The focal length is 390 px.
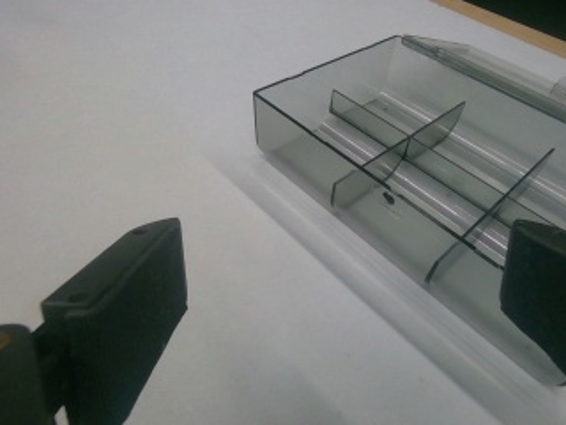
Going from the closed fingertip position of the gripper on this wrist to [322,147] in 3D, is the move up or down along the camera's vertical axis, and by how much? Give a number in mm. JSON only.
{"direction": "up", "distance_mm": 36}

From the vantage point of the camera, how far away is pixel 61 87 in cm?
27.2

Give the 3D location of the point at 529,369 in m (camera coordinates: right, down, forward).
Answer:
(0.100, 0.064, 0.150)

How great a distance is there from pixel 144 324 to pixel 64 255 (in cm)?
12.8

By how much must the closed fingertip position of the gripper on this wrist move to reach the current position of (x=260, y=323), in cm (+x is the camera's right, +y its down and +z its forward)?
(-2.3, 4.0, 5.1)

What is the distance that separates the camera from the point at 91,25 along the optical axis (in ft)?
1.106

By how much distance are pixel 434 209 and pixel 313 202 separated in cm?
6.6

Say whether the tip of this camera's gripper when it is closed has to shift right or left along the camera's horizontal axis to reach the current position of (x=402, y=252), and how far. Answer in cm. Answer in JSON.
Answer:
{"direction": "right", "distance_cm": 4.0}

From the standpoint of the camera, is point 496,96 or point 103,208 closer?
point 103,208

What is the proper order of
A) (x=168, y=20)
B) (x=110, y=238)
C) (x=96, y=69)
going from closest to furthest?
(x=110, y=238) < (x=96, y=69) < (x=168, y=20)

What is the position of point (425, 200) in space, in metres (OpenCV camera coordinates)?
(0.080, -0.006, 0.211)

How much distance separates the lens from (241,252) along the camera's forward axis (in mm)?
186

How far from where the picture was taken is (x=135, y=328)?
7.2cm

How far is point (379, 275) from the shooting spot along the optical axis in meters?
0.181

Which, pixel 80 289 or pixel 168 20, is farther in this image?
pixel 168 20

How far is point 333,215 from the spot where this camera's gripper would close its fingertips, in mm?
93

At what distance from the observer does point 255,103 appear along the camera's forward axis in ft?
0.653

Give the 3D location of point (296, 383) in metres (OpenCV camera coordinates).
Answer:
(0.005, 0.065, 0.147)

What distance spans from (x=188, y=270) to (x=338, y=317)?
71 millimetres

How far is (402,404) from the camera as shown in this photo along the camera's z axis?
14.3 cm

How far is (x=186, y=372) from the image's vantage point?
0.148 meters

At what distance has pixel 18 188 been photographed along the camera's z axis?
20.6 centimetres

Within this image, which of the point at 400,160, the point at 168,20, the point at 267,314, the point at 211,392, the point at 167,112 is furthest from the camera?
the point at 168,20

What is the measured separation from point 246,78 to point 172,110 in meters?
0.065

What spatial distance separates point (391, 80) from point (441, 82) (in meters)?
0.037

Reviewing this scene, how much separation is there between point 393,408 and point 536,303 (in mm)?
84
